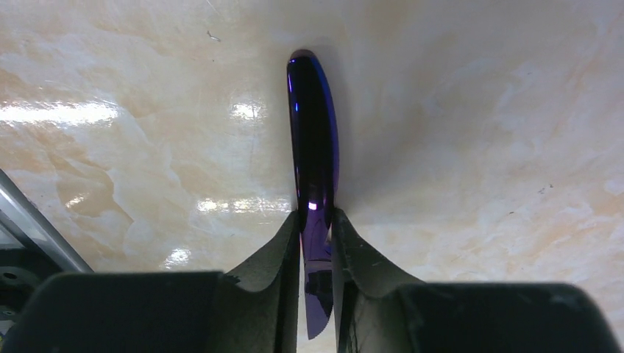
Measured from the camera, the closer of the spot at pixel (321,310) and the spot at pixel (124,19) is the spot at pixel (124,19).
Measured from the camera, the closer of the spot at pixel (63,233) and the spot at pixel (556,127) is the spot at pixel (556,127).
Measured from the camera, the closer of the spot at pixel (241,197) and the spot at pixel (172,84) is the spot at pixel (172,84).
